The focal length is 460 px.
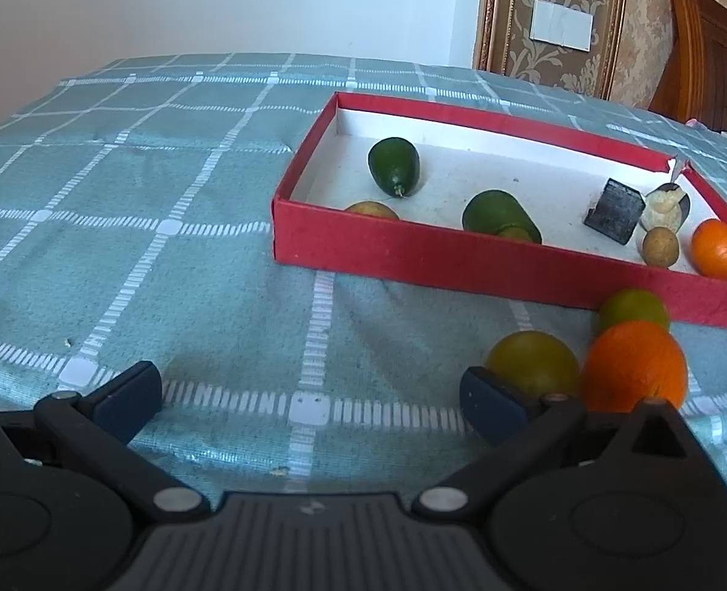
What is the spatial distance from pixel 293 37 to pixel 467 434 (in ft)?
2.741

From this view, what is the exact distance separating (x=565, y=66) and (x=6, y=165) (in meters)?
1.029

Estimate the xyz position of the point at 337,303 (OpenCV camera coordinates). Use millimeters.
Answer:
(-11, 3, 197)

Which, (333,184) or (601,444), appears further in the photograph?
(333,184)

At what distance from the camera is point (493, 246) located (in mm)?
187

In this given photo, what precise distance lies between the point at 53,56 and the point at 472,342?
36.11 inches

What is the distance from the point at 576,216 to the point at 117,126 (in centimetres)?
37.4

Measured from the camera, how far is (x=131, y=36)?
2.199 ft

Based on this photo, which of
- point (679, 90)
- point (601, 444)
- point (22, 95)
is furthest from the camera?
point (679, 90)

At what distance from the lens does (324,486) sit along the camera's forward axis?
131 mm

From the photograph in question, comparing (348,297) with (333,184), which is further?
(333,184)

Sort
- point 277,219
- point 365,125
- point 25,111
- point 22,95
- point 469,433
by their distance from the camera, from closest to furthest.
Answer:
point 469,433, point 277,219, point 365,125, point 25,111, point 22,95

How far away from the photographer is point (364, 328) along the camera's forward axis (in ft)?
0.612

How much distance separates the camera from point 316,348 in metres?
0.175

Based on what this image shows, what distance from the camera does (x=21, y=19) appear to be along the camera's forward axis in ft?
1.837

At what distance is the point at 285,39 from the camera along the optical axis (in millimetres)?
762

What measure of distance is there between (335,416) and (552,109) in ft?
1.686

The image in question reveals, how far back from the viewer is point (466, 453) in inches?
5.71

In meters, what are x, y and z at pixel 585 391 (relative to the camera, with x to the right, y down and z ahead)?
(0.081, 0.035, 0.148)

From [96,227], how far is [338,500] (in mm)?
224

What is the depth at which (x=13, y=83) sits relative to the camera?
633mm

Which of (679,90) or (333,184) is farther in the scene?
(679,90)

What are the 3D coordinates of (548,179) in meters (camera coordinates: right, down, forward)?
(0.143, -0.085, 0.318)
